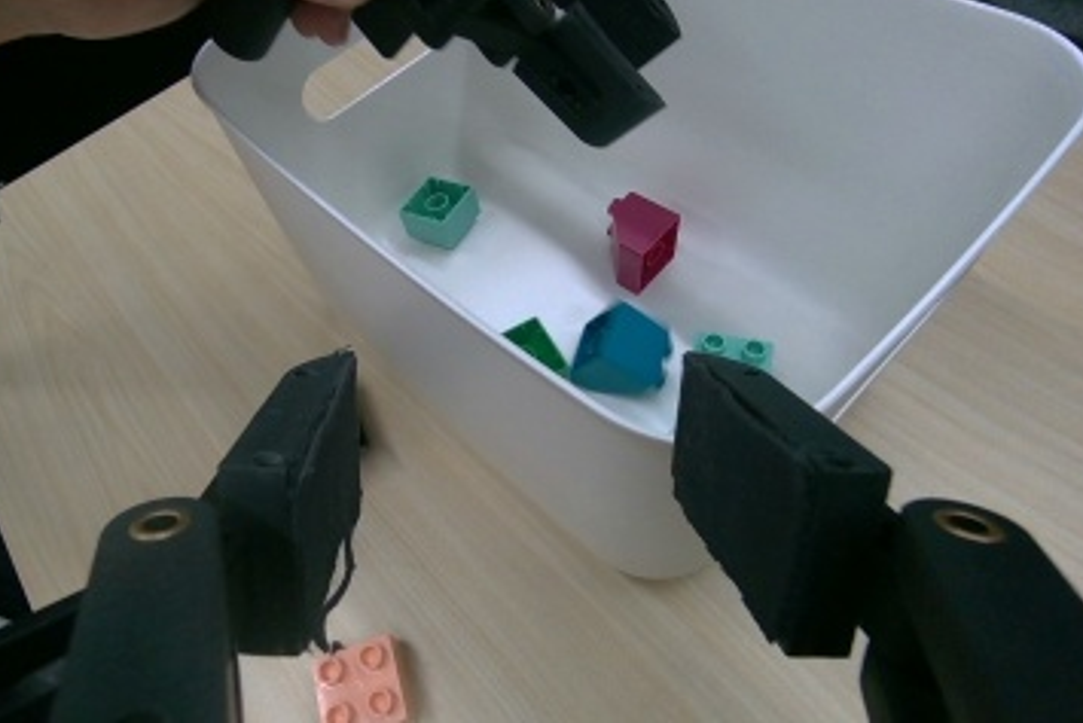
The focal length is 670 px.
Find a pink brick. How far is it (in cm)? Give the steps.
Location: (361, 684)
Opposite edges: (314, 689), (402, 677)
Size in pixels = √((402 - 314)² + (689 - 677)²) = 89 px
Physical size ≈ 3.4 cm
Depth = focal length × physical size / size in pixels = 670 × 3.4 / 89 = 25.6 cm
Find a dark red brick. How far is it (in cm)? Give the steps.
Location: (642, 239)
Opposite edges: (643, 196), (643, 288)
Size in pixels = 288 - 196 = 92 px
Physical size ≈ 4.5 cm
Depth = focal length × physical size / size in pixels = 670 × 4.5 / 92 = 32.8 cm
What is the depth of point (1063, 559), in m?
0.247
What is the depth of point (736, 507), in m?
0.082
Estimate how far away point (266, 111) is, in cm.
29.3
